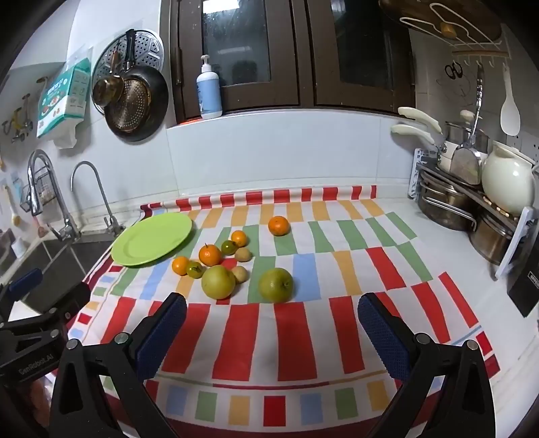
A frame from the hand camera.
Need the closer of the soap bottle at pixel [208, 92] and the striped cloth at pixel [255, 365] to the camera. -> The striped cloth is the nearer one.
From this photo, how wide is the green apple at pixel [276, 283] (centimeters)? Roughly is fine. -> About 5 cm across.
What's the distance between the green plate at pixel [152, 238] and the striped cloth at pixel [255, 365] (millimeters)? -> About 399 mm, straight-line.
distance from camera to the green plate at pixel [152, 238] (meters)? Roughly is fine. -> The camera is 0.45 m from the green plate at pixel [152, 238].
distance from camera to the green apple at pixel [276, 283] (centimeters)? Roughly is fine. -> Approximately 27 cm.
